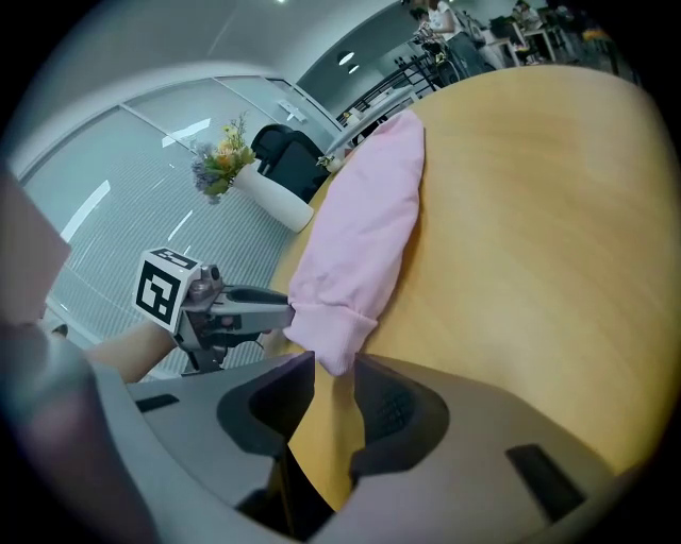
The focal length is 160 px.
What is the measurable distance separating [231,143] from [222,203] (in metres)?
0.643

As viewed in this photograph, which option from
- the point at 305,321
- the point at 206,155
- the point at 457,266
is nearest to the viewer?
the point at 457,266

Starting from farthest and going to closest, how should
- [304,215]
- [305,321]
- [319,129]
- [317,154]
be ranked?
[319,129], [317,154], [304,215], [305,321]

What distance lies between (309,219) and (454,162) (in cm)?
38.6

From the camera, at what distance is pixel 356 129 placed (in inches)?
44.64

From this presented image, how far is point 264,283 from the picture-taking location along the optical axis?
0.853 m

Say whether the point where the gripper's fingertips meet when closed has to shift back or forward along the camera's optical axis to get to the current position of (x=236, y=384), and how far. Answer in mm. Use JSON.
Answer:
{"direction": "back", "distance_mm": 55}

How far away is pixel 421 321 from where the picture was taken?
10.7 cm

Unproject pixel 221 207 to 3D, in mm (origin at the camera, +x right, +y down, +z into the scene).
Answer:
(-650, -379, 755)

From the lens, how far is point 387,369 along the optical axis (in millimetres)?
74

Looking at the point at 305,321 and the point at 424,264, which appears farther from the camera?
the point at 305,321

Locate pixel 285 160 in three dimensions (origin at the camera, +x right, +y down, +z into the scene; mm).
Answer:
(-264, -588, 706)

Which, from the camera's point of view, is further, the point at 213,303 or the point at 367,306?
the point at 213,303

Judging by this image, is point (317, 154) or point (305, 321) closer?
point (305, 321)

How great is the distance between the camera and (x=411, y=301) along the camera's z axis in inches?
4.78

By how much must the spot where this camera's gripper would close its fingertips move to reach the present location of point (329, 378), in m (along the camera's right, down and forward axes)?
(0.000, 0.049, 0.034)

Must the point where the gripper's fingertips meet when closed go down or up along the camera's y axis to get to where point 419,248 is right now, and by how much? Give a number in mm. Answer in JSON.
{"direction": "up", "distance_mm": 78}

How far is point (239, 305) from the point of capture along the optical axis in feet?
0.534

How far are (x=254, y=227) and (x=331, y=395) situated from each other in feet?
3.218

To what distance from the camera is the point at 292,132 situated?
57.3 cm

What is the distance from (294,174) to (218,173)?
23.20 inches

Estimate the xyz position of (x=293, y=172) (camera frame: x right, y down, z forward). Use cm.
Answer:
(-23.9, -55.9, 77.5)

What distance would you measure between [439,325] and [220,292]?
234 mm

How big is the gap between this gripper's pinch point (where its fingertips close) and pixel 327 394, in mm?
66

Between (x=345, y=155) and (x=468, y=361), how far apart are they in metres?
1.093

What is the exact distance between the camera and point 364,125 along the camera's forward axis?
3.607 ft

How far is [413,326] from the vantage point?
110 millimetres
